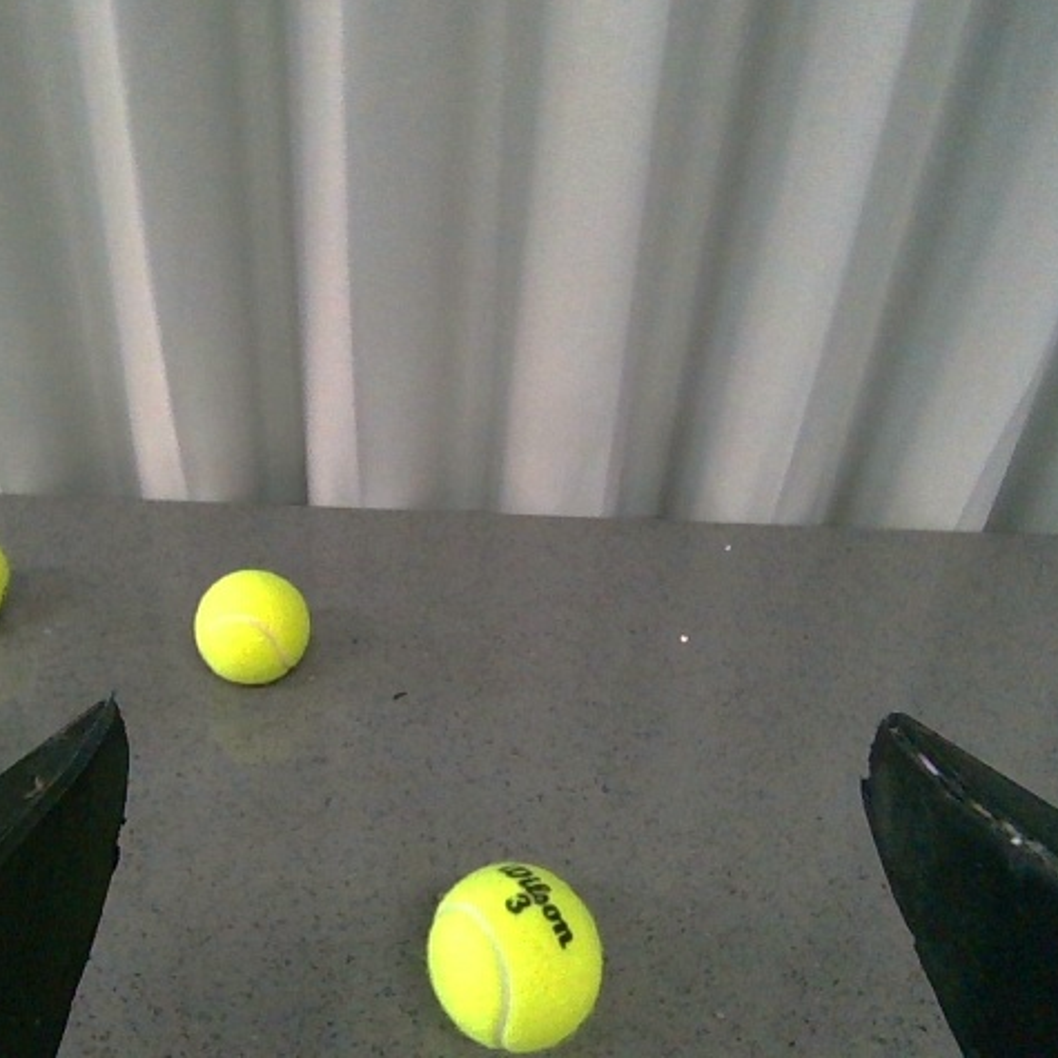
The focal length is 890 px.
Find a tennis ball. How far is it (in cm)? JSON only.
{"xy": [515, 958], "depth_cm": 31.5}
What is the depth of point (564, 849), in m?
0.429
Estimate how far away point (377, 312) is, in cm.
63.8
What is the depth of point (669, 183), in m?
0.602
